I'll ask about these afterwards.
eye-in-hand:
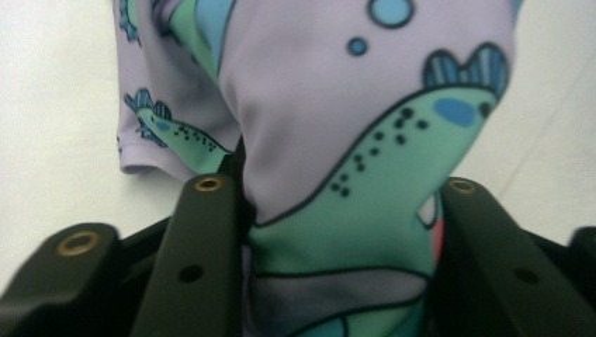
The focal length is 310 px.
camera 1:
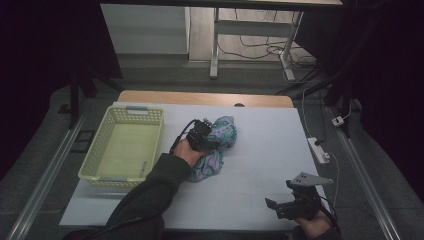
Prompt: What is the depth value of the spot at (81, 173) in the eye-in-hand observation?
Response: The distance between the lens and the spot at (81, 173) in the eye-in-hand observation is 122 millimetres.

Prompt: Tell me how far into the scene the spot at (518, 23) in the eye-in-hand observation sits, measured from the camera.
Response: Along the camera's viewing axis, the spot at (518, 23) in the eye-in-hand observation is 178 millimetres out.

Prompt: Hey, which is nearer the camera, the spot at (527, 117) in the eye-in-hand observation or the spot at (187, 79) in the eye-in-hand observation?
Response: Looking at the spot at (527, 117) in the eye-in-hand observation and the spot at (187, 79) in the eye-in-hand observation, the camera sits closer to the spot at (187, 79) in the eye-in-hand observation.

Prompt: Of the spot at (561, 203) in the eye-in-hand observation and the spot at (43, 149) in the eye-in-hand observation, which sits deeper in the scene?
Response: Out of the spot at (561, 203) in the eye-in-hand observation and the spot at (43, 149) in the eye-in-hand observation, the one further from the camera is the spot at (561, 203) in the eye-in-hand observation.

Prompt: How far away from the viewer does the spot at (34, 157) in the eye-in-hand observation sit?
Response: The scene depth at the spot at (34, 157) in the eye-in-hand observation is 121 millimetres.

